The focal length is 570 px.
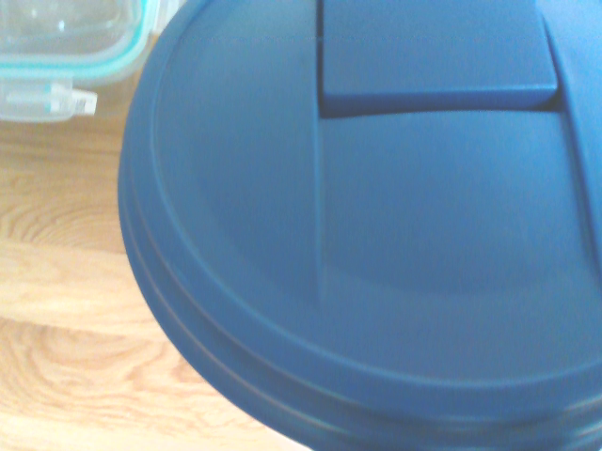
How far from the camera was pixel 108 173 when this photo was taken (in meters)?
0.376

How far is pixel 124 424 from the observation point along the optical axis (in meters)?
0.304

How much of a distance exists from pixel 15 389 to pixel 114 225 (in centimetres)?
10.7

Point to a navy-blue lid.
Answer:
(376, 235)

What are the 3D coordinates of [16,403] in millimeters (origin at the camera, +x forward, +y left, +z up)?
(306, 152, -98)

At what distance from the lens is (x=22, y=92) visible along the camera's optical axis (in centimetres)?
34.2

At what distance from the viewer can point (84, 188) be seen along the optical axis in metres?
0.369

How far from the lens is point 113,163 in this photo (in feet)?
1.246

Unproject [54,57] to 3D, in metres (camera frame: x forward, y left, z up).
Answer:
(0.337, 0.145, 0.095)

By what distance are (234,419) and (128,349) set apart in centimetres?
7.2

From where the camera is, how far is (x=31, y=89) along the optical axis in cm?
34.3

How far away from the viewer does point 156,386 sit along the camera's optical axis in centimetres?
31.3

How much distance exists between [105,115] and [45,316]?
0.474 feet

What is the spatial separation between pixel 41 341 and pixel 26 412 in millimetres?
38

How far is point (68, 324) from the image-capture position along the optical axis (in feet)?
1.074
